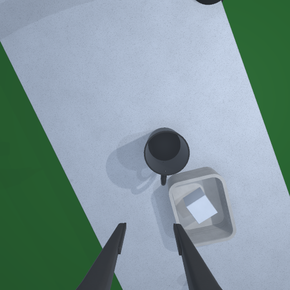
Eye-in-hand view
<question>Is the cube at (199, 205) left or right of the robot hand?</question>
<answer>Right.</answer>
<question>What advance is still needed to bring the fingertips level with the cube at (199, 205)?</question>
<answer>That'd be 26 cm.</answer>
